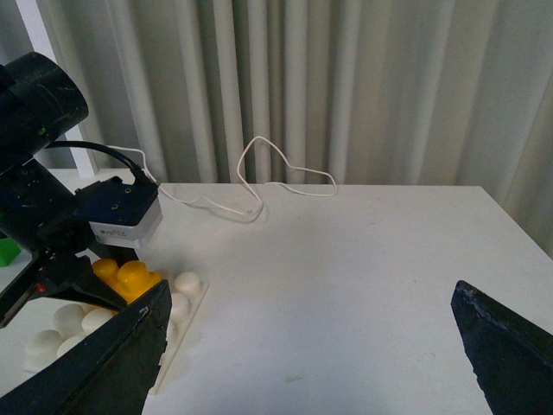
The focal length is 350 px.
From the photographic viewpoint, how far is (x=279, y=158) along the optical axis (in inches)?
23.64

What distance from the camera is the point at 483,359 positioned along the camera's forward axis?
0.281 feet

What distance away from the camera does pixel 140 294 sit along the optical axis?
31.0 cm

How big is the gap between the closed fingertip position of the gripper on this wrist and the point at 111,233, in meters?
0.19

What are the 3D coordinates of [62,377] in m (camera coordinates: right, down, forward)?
(-0.040, 0.031, 0.064)

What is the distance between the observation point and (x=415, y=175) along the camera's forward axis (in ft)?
1.97

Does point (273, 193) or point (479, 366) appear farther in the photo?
point (273, 193)

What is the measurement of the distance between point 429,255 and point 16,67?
1.430 feet

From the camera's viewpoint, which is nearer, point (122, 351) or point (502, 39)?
point (122, 351)

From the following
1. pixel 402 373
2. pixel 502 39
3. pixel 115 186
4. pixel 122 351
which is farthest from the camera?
pixel 502 39

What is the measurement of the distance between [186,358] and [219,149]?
401 millimetres

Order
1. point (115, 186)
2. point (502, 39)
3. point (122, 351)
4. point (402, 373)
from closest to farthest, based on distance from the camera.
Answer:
point (122, 351), point (115, 186), point (402, 373), point (502, 39)

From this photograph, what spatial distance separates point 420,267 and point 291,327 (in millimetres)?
177

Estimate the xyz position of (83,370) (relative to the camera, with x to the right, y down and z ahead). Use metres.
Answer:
(-0.037, 0.030, 0.065)

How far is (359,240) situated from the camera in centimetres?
45.1

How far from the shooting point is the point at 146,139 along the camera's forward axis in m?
0.59

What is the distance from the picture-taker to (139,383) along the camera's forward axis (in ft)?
0.27

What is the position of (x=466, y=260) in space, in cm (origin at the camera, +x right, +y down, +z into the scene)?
(23.0, 5.9, 41.5)

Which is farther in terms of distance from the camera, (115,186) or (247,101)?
(247,101)

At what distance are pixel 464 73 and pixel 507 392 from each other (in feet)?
1.91

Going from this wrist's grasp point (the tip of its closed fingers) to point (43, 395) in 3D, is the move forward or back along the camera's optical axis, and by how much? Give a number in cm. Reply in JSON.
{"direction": "back", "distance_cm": 4.1}

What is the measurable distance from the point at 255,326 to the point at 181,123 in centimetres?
41.1

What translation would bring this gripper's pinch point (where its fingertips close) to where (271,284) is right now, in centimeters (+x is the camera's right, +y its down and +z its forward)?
(-1.4, 5.9, 28.3)

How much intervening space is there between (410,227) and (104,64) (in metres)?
0.55

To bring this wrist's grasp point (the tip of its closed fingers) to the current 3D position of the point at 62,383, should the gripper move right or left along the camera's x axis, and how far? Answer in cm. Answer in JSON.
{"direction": "left", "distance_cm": 4.7}

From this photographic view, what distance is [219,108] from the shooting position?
1.912 feet

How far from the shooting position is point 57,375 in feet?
0.21
